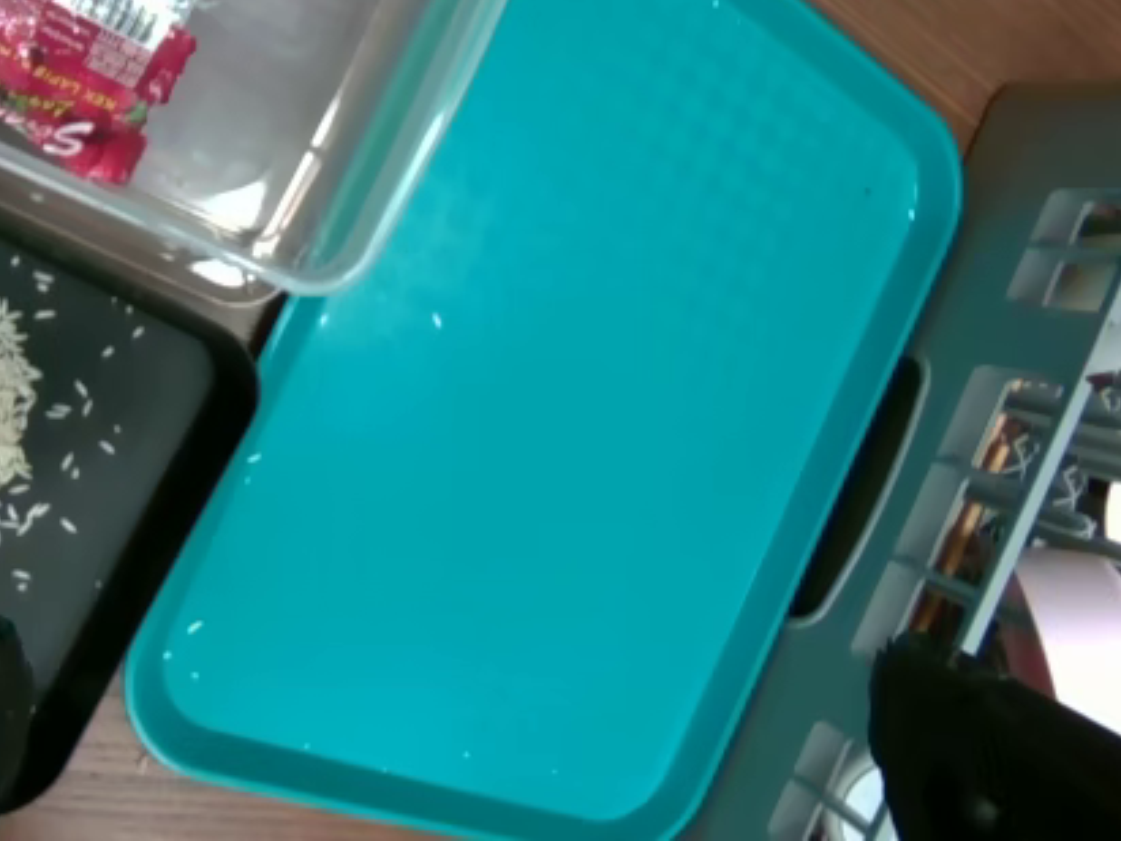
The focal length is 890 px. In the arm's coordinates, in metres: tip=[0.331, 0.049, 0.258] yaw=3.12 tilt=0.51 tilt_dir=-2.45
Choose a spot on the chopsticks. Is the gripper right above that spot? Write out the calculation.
Chopsticks: at (980, 513)
Going straight down, the gripper lands at: (182, 356)
Offset right in the picture ≈ 0.348 m
Offset up in the picture ≈ -0.078 m
Picture right, in the arm's axes = (cos(yaw), sin(yaw)) = (cos(3.12), sin(3.12)) = (-1.000, 0.022)
Picture up, in the arm's axes = (-sin(yaw), cos(yaw)) = (-0.022, -1.000)
Move = offset right × picture right + offset up × picture up = 0.348 × (-1.000, 0.022) + (-0.078) × (-0.022, -1.000) = (-0.346, 0.086) m
Target = tip + move = (0.331, 0.049) + (-0.346, 0.086) = (-0.015, 0.135) m
Distance to move = √((-0.346)² + 0.086²) = 0.357 m
Lined up (within 0.02 m)? 0.357 ≥ 0.02, so no
